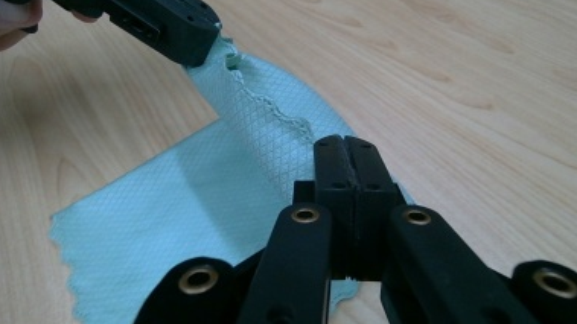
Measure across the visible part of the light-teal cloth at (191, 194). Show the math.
Actual size ≈ 14.4 cm
Edges: (78, 318), (298, 79)
Size in the image = √((298 − 78)² + (318 − 79)²) = 325 px
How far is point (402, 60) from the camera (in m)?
0.235
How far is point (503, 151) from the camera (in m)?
0.186
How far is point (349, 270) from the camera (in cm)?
7.9
